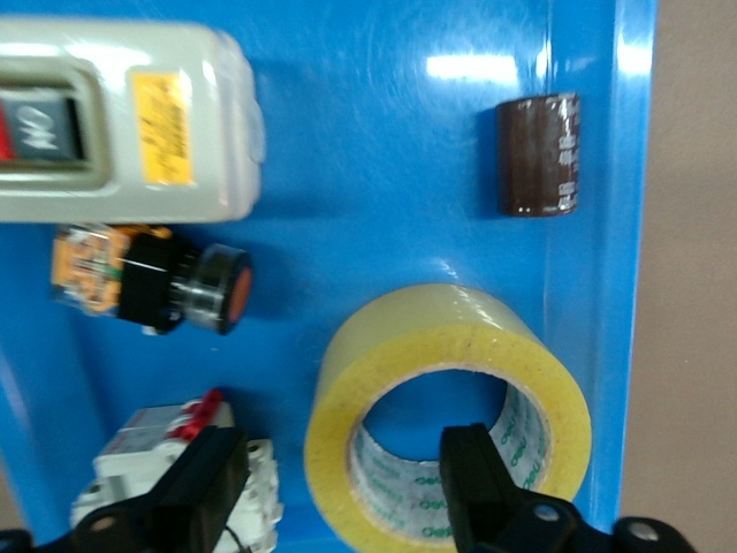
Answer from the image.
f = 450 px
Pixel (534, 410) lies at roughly 17.4 cm from the camera.
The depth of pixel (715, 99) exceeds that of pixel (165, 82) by 5.7 cm.
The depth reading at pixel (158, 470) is 17.9 cm.
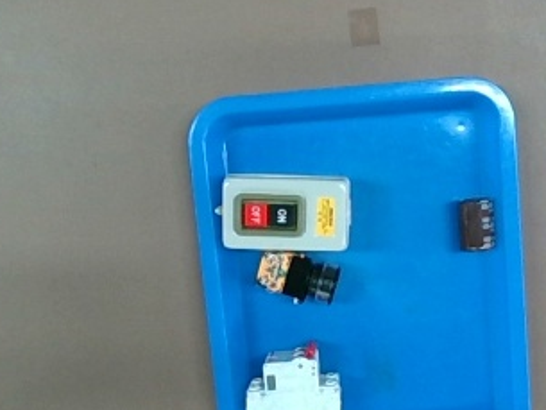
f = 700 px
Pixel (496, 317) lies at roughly 57.4 cm from the camera.
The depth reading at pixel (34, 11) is 60.5 cm.
